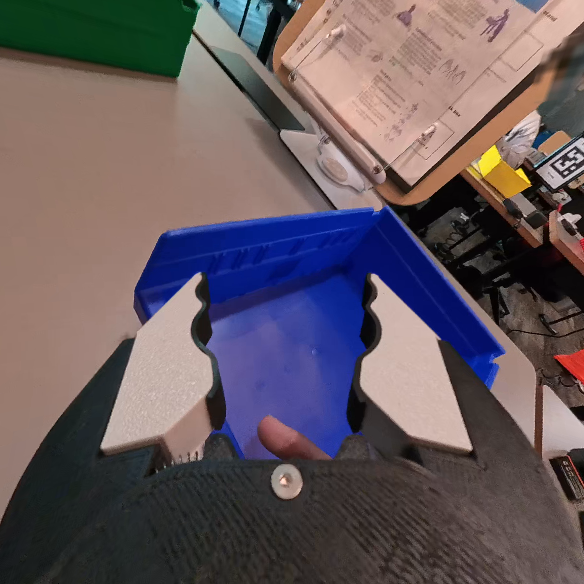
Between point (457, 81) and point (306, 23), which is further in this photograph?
point (306, 23)

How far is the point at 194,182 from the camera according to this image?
340 millimetres

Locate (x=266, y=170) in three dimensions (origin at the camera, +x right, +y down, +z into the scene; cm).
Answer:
(-4.2, -20.0, 43.8)

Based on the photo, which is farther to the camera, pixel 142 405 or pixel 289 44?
pixel 289 44

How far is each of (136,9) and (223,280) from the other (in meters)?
0.39

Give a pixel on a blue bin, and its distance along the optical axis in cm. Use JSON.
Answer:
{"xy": [415, 270], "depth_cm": 32.8}

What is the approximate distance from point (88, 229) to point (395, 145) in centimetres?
39.2

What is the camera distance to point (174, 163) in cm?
34.0

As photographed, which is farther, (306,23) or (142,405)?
(306,23)

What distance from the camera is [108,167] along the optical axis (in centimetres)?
28.6

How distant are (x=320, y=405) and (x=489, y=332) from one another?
0.663 feet

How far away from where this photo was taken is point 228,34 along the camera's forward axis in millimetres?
666

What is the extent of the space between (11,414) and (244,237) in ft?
0.60

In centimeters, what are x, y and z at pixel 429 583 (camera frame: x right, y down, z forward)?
(2.0, 4.2, 3.9)

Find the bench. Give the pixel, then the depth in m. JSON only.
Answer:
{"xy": [72, 184], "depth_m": 0.255}

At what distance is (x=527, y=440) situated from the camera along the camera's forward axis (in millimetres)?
61

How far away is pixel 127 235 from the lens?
10.06 inches

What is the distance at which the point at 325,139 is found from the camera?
1.824 feet

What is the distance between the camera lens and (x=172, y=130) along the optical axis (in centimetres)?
37.0
